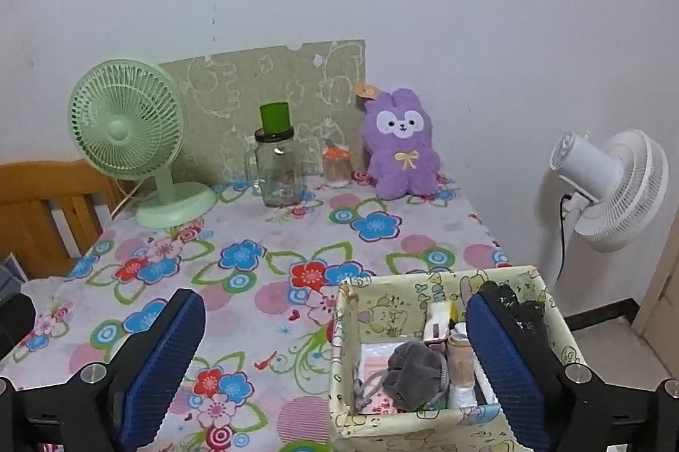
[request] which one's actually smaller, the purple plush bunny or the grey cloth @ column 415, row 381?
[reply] grey cloth
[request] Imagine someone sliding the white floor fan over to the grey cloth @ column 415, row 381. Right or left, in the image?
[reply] left
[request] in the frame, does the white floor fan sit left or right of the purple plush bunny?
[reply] right
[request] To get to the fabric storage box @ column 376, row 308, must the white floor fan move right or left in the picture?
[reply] left
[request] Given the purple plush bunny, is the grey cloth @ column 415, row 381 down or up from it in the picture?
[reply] down
